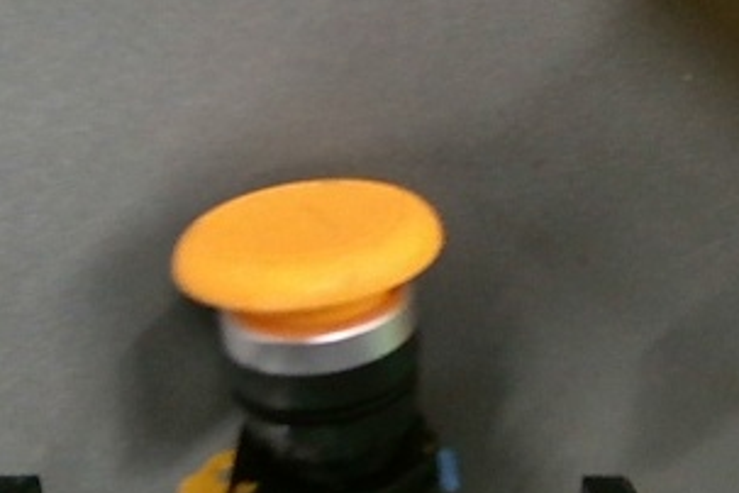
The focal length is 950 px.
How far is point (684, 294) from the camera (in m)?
0.16
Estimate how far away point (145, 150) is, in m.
0.15
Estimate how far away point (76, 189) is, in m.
0.16
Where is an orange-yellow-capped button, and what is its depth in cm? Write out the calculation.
Position in the image: (313, 255)
Endpoints: (173, 269), (440, 242)
Apparent size = sqrt((440 - 173)^2 + (269 - 242)^2) = 268 px
Actual size ≈ 3.9 cm
Depth = focal length * actual size / apparent size = 950 * 3.9 / 268 = 13.8 cm
